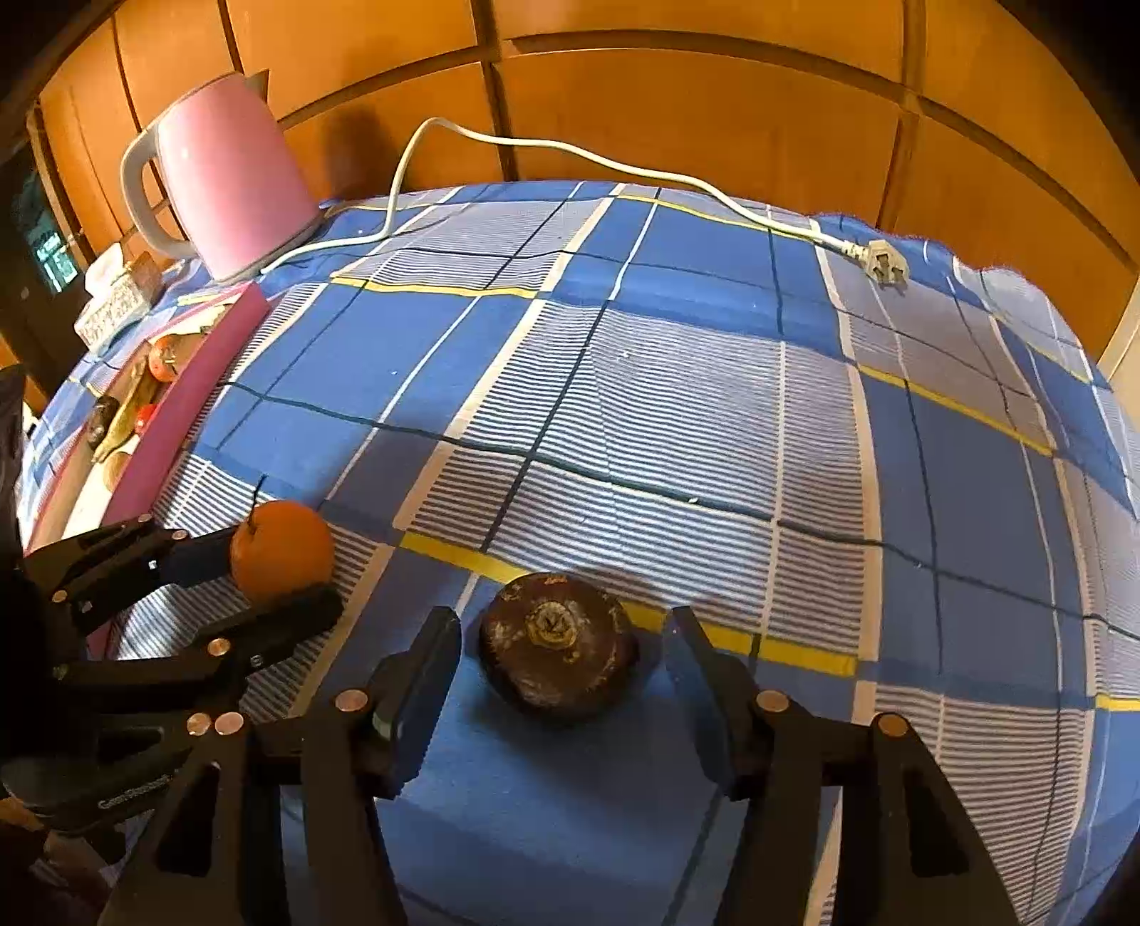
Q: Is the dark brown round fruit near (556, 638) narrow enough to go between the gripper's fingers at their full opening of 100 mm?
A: yes
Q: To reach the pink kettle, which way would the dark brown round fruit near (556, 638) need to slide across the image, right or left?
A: left
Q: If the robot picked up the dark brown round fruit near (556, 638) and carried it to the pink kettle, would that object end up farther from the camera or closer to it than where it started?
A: farther
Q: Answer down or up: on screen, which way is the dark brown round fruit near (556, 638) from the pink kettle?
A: down
